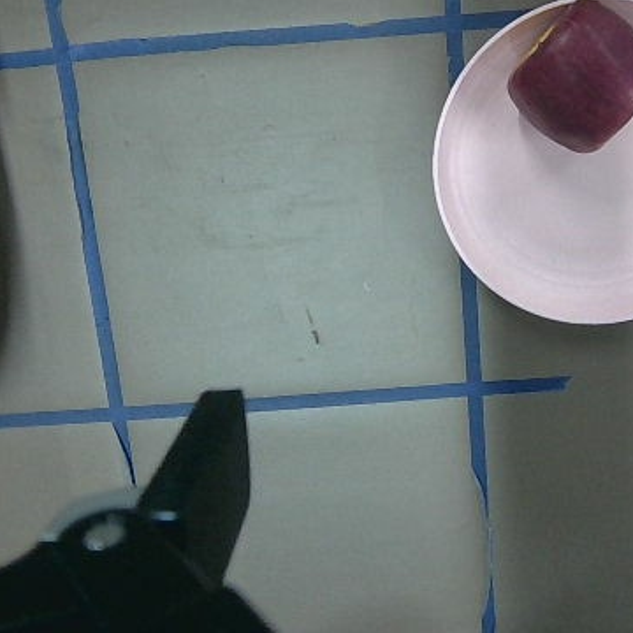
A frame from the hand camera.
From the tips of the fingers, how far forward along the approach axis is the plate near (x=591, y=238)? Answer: Still 35.2 centimeters.
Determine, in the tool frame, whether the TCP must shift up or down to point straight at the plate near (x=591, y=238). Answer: Go down.
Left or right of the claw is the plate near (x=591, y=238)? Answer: I'm going with right.
